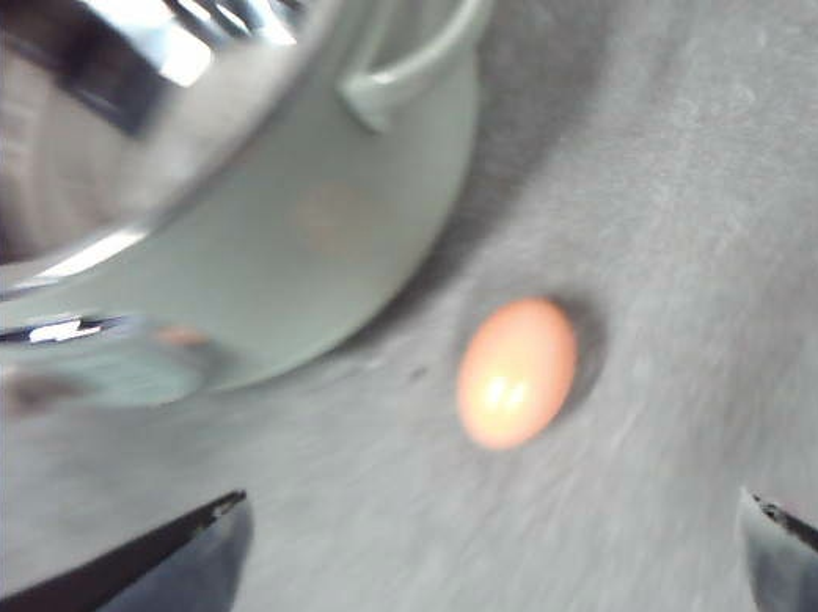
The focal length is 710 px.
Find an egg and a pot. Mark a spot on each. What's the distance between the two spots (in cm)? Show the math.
Egg: pixel (517, 372), depth: about 26.3 cm
Pot: pixel (308, 237), depth: about 23.0 cm
Difference across the image: about 8.1 cm
Depth difference = 26.3 - 23.0 = 3.3 cm
Distance = sqrt(difference across the image^2 + depth difference^2) = sqrt(8.1^2 + 3.3^2) = 8.7 cm
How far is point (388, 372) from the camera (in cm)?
31.2
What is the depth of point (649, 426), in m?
0.281
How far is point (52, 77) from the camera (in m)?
0.305
